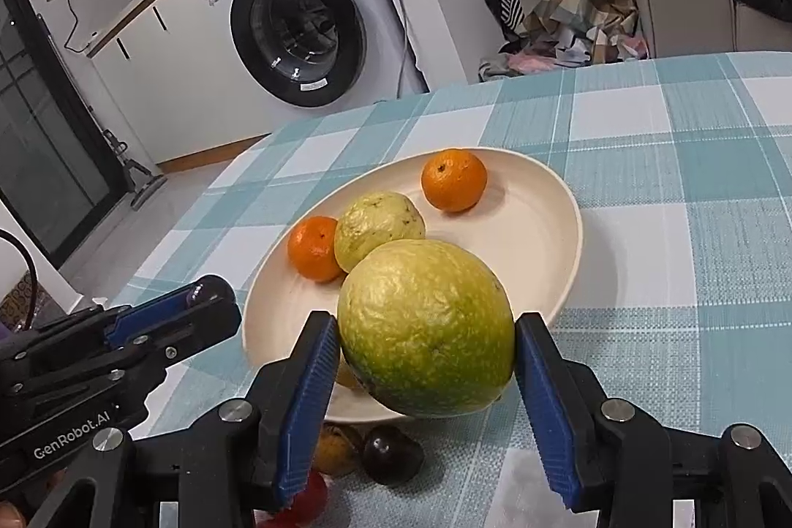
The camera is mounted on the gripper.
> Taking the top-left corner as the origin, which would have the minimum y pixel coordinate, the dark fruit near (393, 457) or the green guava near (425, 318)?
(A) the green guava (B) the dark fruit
(A) the green guava
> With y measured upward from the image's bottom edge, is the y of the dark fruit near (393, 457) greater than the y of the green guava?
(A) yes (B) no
(B) no
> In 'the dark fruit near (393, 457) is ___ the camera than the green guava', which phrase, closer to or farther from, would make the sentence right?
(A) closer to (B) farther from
(B) farther from
